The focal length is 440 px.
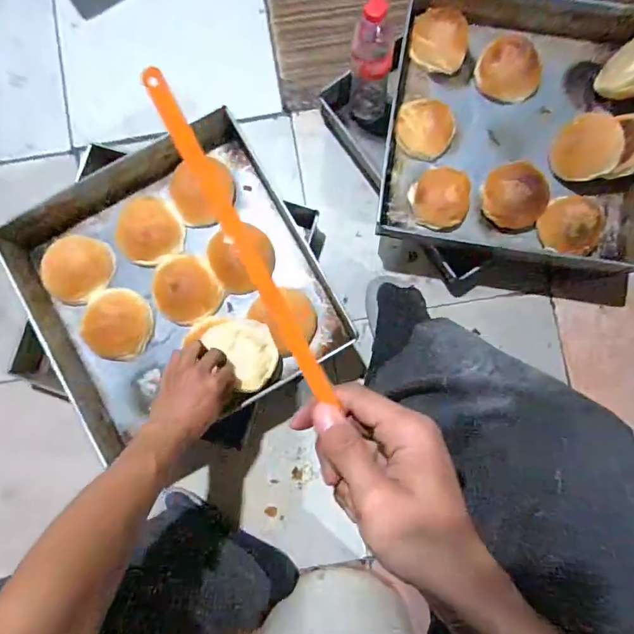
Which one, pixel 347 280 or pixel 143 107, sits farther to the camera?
pixel 143 107

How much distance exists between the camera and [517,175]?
705 millimetres

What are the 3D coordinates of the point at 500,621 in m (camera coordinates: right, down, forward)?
(0.093, 0.154, 0.224)

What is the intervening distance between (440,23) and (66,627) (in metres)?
0.902

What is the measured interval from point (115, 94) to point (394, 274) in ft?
2.193

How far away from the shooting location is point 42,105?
2.821 ft

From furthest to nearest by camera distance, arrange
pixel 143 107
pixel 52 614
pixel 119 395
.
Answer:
pixel 143 107 > pixel 119 395 > pixel 52 614

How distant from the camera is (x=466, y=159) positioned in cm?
75.1

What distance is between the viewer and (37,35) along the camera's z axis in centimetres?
84.9

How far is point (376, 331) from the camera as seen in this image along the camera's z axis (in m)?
0.780

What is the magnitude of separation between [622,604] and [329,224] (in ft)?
2.181

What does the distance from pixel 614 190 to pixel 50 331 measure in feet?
3.094

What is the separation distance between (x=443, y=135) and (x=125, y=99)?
63.5cm

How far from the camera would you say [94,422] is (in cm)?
68.7

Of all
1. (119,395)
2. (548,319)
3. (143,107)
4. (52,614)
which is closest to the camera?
(52,614)

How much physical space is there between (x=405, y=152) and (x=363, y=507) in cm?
65.2

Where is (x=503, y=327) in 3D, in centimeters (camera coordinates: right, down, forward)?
(34.4, 1.9, 81.8)

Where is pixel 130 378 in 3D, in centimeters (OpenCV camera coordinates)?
(-30.0, 9.9, 71.1)

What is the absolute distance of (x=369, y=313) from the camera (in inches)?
31.16

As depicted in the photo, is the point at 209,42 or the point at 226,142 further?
the point at 209,42

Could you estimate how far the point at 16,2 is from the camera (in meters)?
0.836

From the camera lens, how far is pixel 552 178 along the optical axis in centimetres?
75.7

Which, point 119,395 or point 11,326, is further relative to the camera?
point 11,326
